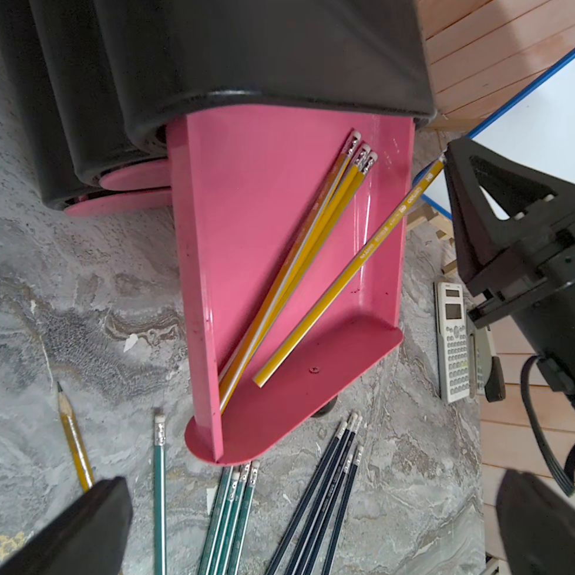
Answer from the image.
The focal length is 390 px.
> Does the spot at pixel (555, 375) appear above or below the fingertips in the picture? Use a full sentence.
In the picture, the spot at pixel (555, 375) is above the fingertips.
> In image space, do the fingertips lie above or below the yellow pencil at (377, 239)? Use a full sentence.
The fingertips appear below the yellow pencil at (377, 239) in the picture.
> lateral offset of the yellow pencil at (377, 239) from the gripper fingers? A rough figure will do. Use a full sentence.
Compared with the fingertips, the yellow pencil at (377, 239) sits off to the side by 40 mm right.
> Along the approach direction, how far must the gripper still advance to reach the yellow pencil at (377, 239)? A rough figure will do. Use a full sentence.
Along where the gripper points, the separation between its tips and the yellow pencil at (377, 239) is 164 mm.
